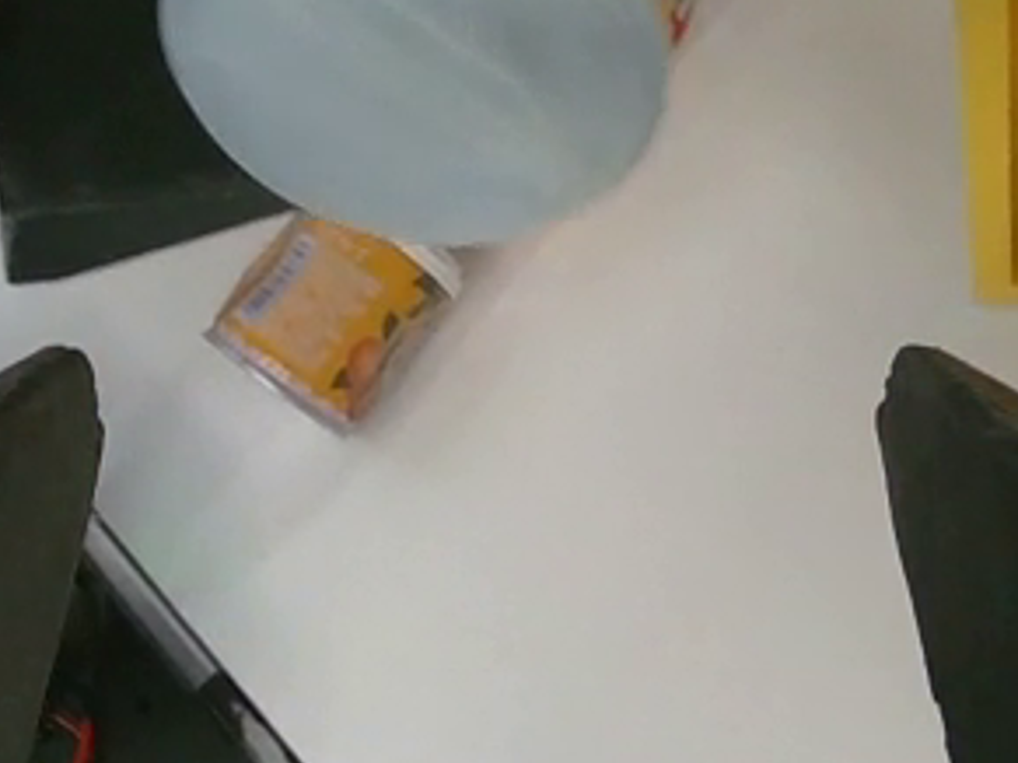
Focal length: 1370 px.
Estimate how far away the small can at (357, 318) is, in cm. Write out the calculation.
Actual span: about 6.3 cm
Edges: (265, 252), (410, 355)
Apparent span = sqrt((410 - 265)^2 + (355 - 252)^2) = 178 px
Distance from the camera = focal length * actual span / apparent span = 1370 * 6.3 / 178 = 48.5 cm
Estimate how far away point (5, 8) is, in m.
0.217
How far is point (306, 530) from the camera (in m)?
0.500
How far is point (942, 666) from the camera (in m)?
0.130
